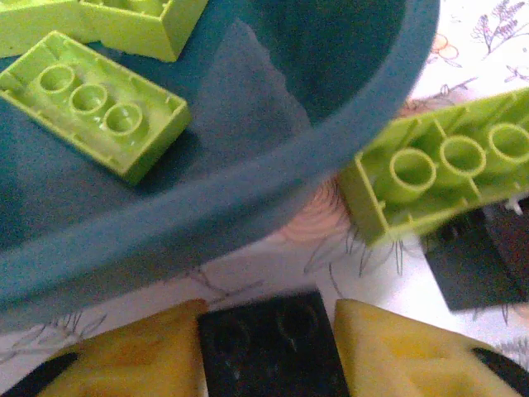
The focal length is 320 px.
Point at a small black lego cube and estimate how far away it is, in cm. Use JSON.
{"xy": [270, 347], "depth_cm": 7.7}
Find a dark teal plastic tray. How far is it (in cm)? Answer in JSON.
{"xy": [289, 83], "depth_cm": 11.9}
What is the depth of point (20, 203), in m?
0.108
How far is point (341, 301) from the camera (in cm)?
8.7
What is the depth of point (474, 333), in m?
0.094
